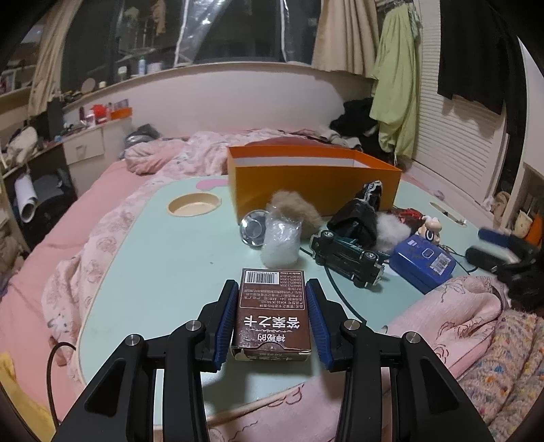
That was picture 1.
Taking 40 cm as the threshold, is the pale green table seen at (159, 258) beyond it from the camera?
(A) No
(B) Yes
(A) No
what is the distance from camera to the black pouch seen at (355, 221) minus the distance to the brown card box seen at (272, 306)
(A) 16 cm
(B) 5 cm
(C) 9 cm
(C) 9 cm
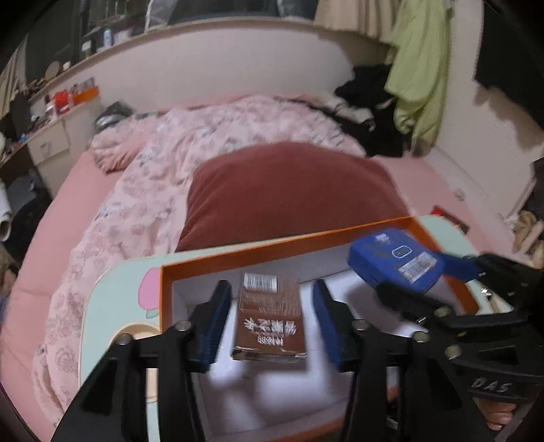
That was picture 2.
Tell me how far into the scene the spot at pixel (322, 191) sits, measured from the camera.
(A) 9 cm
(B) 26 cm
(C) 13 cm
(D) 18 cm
(B) 26 cm
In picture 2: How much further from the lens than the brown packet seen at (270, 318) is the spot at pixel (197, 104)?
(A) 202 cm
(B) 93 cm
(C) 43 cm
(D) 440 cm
(B) 93 cm
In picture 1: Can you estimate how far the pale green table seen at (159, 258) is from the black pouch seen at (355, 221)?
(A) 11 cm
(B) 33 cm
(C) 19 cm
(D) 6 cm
(C) 19 cm
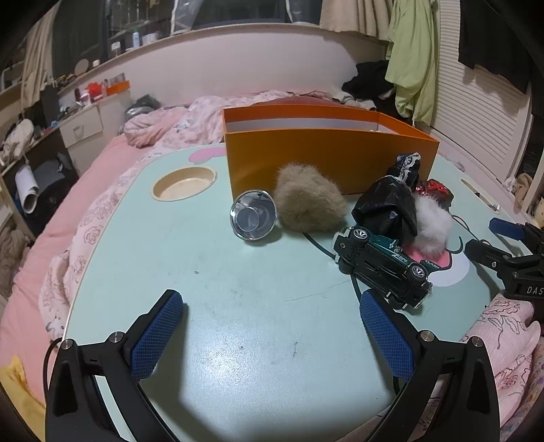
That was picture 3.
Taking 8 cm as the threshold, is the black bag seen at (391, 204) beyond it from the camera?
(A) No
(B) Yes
(B) Yes
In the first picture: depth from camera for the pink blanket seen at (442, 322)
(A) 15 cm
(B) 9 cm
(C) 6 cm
(B) 9 cm
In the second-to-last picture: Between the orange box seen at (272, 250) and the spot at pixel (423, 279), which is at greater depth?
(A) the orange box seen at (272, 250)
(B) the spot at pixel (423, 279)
(A) the orange box seen at (272, 250)
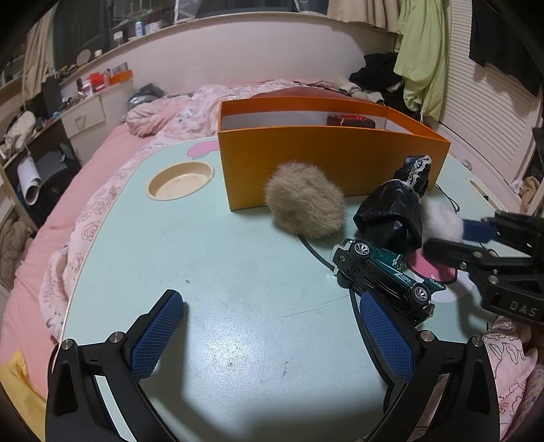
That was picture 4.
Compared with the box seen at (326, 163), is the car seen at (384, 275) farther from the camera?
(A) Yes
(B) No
(B) No
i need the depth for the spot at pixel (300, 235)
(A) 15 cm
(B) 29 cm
(A) 15 cm
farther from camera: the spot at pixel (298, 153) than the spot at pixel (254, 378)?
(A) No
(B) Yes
(B) Yes
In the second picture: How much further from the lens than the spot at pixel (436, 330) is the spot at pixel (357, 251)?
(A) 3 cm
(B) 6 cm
(B) 6 cm
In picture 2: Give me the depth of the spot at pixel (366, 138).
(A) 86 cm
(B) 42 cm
(A) 86 cm
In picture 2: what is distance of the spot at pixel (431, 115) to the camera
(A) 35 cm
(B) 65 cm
(B) 65 cm
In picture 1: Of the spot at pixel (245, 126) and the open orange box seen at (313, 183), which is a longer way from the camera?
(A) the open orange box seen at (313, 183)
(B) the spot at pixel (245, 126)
(B) the spot at pixel (245, 126)
